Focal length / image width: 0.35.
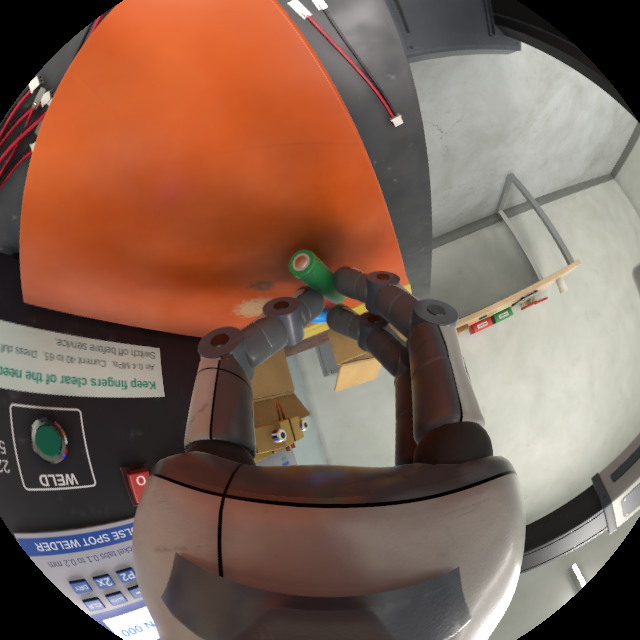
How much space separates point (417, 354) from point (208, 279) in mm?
110

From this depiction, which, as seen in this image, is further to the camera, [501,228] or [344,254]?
[501,228]

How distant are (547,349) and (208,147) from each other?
6.819ft

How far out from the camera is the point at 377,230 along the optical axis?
0.383ft

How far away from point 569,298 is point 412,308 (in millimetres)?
2223

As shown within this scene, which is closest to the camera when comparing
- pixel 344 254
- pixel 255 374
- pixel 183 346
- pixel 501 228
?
pixel 344 254

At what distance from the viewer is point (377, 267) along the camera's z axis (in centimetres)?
16.0

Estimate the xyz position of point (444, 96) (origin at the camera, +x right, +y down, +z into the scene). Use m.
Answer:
(0.520, -0.934, 0.504)

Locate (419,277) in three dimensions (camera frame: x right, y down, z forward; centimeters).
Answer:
(15.4, -6.6, 32.2)

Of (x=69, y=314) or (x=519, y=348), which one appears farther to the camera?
(x=519, y=348)

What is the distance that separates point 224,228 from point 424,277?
1.049 ft

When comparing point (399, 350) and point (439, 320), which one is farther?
point (399, 350)

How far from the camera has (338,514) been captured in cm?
2.2

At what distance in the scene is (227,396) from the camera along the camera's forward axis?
2.44 inches

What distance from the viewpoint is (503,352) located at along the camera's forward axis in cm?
127.7

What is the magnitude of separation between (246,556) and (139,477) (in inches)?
5.68

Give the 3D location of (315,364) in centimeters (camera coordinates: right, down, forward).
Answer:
(-3.9, 38.5, 193.0)

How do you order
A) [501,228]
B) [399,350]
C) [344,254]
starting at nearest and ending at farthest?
[399,350], [344,254], [501,228]

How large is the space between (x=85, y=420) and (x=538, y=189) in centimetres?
262.4

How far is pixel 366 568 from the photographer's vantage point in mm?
15

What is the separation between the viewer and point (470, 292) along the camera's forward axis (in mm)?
1462

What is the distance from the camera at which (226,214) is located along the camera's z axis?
78mm

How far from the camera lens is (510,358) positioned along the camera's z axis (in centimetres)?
124.3
